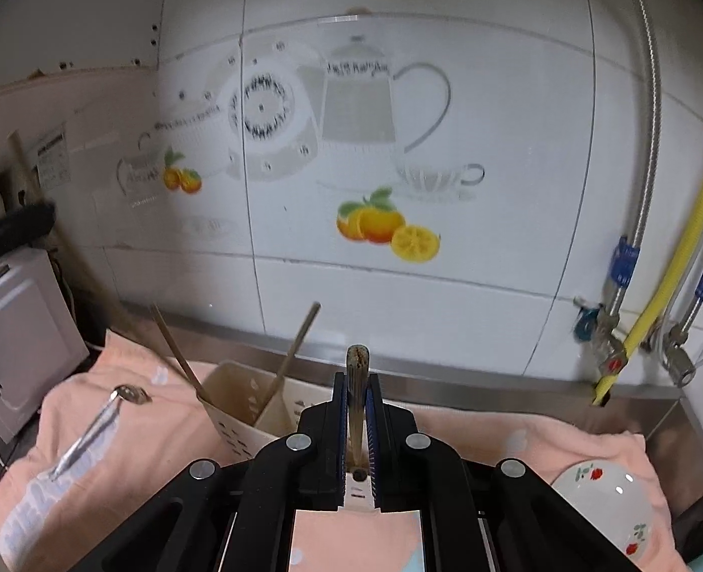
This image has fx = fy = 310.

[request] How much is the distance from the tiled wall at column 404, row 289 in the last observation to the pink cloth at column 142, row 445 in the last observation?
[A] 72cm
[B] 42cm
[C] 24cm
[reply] [B]
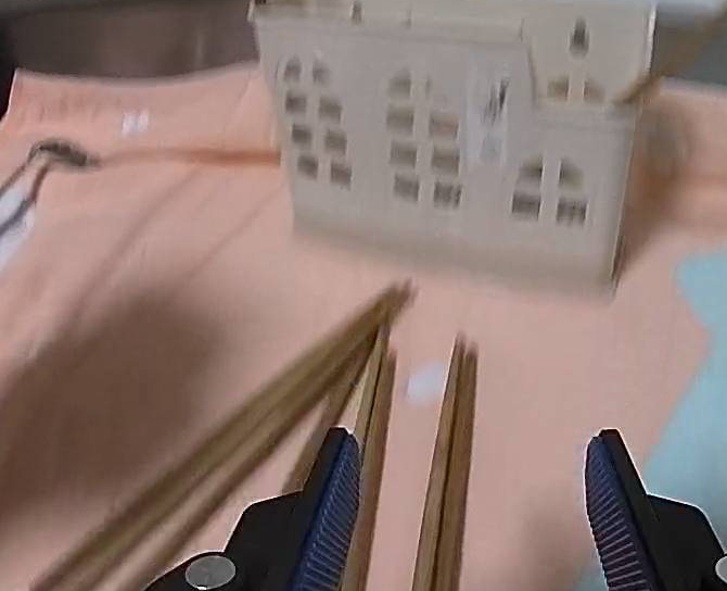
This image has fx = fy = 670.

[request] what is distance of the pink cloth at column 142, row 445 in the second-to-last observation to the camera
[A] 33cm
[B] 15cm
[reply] [A]
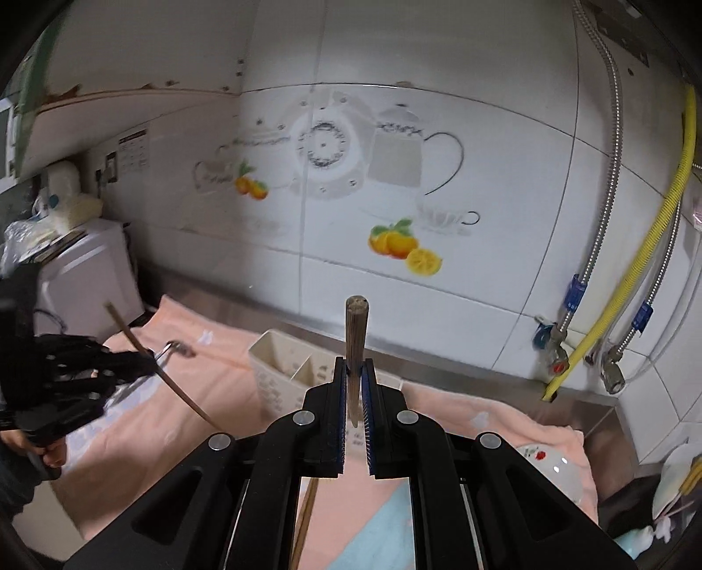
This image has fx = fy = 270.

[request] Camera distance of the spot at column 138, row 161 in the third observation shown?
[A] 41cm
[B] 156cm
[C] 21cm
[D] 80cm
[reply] [A]
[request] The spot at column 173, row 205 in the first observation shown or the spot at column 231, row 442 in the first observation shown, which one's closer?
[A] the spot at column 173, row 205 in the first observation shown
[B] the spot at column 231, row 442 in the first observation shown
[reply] [B]
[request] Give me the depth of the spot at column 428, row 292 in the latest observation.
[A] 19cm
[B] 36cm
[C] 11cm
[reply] [B]
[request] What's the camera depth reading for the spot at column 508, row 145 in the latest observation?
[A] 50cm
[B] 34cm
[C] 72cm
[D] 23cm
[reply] [D]
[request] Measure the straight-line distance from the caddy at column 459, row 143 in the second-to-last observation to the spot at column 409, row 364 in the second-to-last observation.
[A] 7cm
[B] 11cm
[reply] [B]
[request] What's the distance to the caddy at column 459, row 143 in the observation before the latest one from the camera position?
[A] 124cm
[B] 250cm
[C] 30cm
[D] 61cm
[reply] [C]
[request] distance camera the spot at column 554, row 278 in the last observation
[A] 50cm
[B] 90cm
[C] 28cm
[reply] [C]
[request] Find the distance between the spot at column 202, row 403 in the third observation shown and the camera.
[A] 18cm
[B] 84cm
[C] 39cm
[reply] [C]
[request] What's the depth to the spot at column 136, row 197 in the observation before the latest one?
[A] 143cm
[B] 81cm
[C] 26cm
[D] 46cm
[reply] [D]
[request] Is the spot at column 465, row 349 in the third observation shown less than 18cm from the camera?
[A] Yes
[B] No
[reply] [B]
